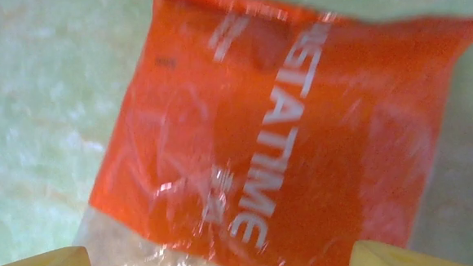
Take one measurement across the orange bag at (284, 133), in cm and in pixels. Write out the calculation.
True size ≈ 15.5 cm
Edge pixels: (129, 85), (427, 178)
Size in pixels = √((427 - 129)² + (178 - 85)²) = 312 px
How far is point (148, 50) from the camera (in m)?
0.185
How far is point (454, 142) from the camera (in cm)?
16.6
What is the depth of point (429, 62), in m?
0.138
